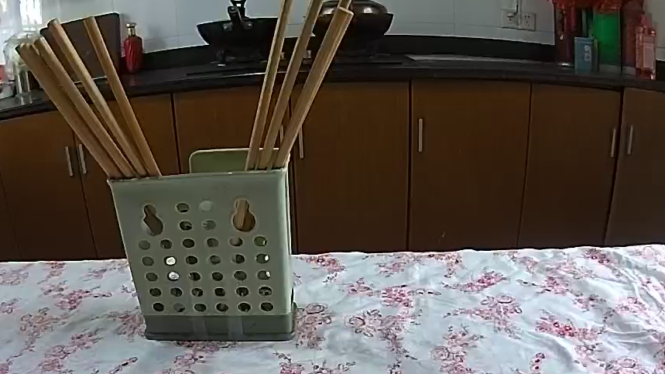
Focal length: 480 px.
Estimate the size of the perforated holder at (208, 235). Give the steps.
True size ≈ 15.1 cm
Edges: (197, 151), (206, 339)
Apparent size = √((206 - 197)² + (339 - 151)²) = 188 px
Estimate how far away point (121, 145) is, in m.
0.302
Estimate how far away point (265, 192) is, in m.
0.319
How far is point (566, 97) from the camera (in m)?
1.344
